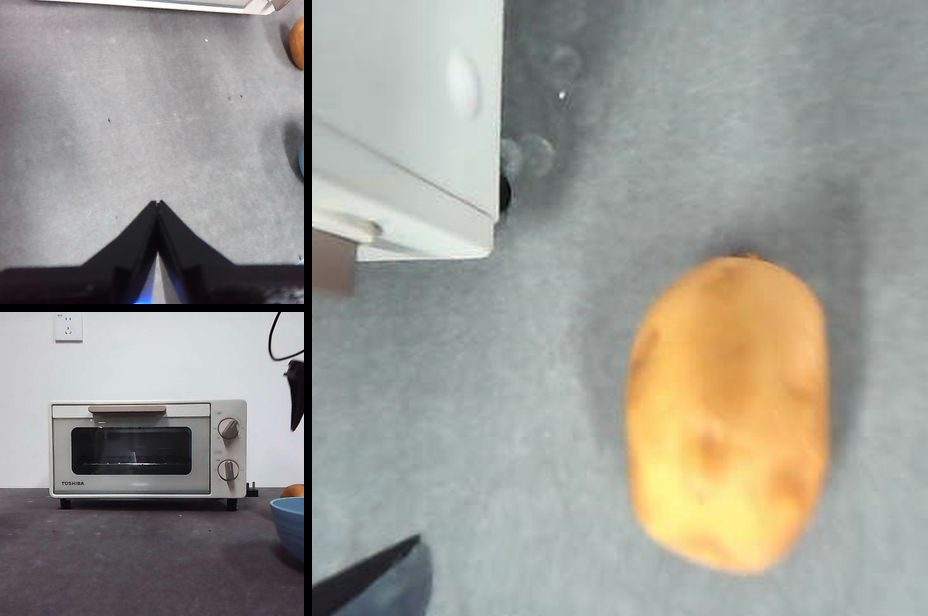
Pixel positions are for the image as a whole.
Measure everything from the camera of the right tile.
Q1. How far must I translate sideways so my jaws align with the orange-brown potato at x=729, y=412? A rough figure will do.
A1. Right: 6mm

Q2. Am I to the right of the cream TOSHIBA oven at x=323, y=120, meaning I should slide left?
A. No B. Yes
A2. B

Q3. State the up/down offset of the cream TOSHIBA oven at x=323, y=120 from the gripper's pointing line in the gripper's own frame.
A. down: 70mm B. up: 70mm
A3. B

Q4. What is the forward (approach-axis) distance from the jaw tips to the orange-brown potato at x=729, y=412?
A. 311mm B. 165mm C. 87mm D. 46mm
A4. C

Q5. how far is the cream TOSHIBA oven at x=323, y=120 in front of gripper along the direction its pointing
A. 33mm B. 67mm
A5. B

